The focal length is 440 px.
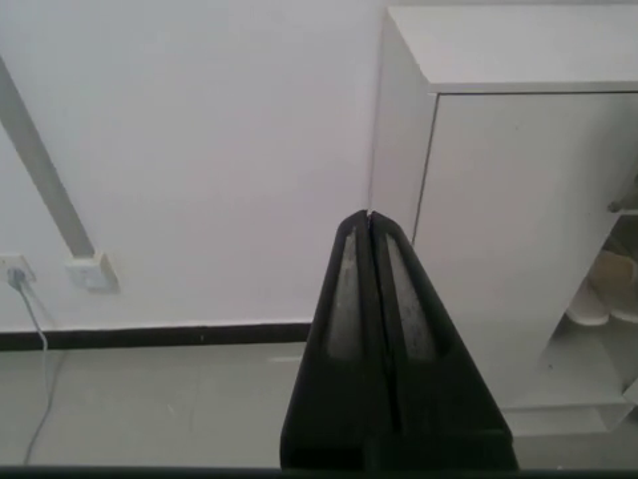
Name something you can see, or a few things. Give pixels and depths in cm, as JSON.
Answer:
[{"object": "cabinet", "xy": [521, 228], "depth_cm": 49.4}]

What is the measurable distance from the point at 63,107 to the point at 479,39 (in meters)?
0.60

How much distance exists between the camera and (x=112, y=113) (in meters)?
0.68

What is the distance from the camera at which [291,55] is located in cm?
63.4

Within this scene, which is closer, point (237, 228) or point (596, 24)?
point (596, 24)

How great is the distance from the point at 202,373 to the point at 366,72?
2.451 feet

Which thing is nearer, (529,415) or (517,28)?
(517,28)

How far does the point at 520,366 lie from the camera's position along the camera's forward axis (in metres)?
0.72

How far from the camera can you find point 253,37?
0.62 m

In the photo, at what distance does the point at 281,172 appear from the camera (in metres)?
0.76

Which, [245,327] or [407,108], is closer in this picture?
[407,108]

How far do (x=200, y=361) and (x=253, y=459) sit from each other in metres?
0.28

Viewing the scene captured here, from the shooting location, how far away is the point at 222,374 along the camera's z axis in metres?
1.01

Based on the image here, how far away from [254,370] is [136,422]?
10.57 inches

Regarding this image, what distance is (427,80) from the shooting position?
0.38 metres

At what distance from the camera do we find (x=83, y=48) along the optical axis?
62.3cm

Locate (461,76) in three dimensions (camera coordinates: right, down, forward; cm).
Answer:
(12.5, -14.3, 38.1)

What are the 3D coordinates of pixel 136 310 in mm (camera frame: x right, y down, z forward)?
(-409, 159, 992)
